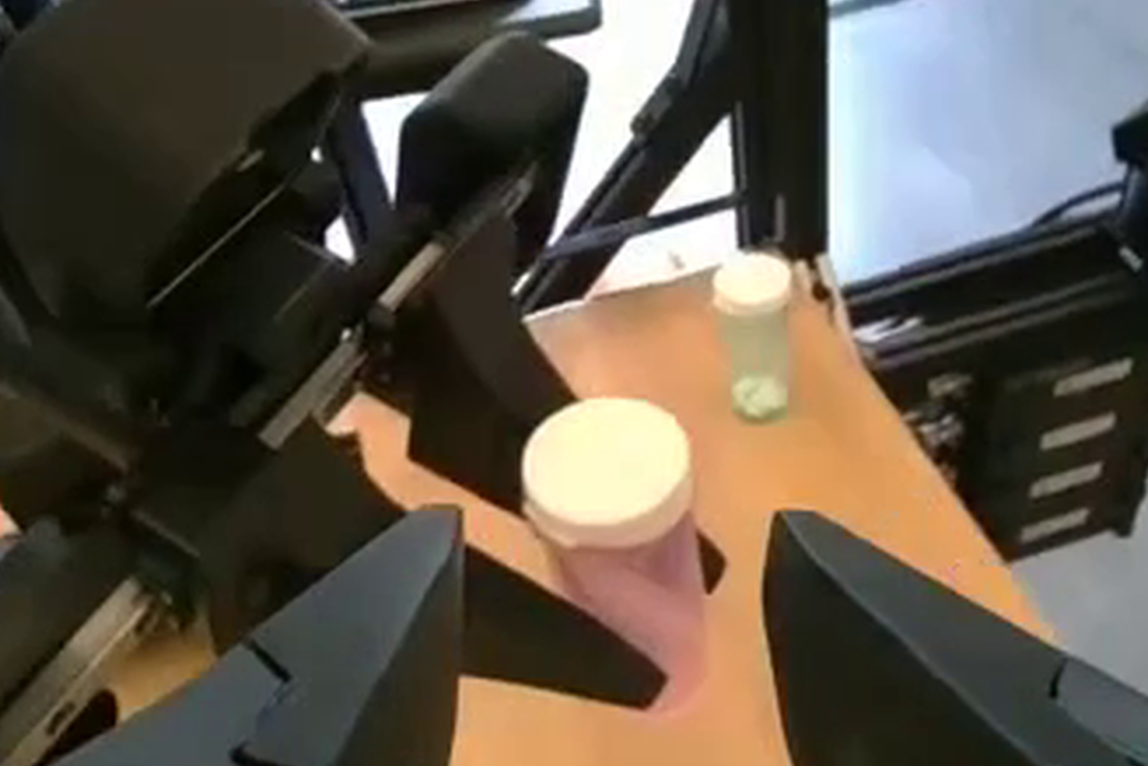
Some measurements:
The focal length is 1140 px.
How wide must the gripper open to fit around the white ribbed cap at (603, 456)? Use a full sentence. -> Width-wise, the white ribbed cap at (603, 456) comes in at 26 mm.
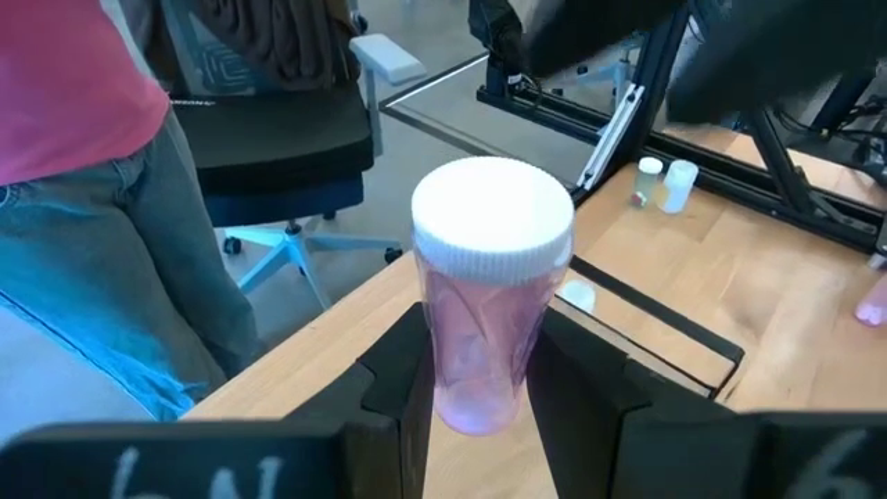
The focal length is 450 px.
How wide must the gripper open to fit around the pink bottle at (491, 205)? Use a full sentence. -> Width-wise, the pink bottle at (491, 205) comes in at 22 mm.
